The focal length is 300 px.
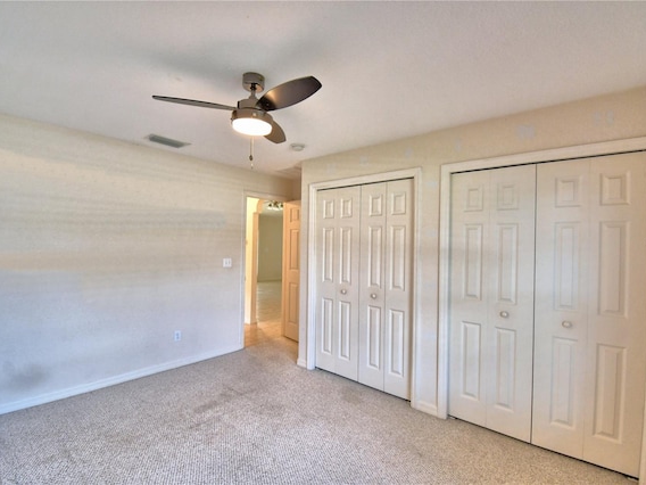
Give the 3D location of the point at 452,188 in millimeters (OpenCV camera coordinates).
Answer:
(1082, -453, 2501)

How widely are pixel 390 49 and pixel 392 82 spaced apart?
0.31m

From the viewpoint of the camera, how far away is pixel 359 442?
214 cm

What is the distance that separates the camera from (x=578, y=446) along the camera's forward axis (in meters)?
1.99

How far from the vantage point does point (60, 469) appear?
5.99 feet

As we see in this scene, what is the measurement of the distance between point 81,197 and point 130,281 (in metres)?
0.91

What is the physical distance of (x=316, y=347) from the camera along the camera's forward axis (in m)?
3.42

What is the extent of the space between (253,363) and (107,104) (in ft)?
9.49

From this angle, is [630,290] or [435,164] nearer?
[630,290]

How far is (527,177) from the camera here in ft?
7.12

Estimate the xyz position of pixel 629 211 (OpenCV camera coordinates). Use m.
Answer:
(1.89, -0.19, 1.84)

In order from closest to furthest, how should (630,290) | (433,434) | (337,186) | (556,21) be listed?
(556,21) → (630,290) → (433,434) → (337,186)

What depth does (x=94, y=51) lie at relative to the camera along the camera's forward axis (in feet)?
5.22

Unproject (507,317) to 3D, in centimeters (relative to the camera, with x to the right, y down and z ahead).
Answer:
(139, 56, 224)

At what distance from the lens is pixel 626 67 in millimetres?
1615

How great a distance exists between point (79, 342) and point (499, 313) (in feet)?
12.0

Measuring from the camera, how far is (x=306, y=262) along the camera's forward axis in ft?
11.3

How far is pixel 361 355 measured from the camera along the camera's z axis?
306cm

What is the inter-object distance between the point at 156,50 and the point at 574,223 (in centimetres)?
276

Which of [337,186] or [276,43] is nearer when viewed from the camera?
[276,43]

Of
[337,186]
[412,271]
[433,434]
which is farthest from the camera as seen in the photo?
[337,186]

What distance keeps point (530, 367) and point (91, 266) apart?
150 inches
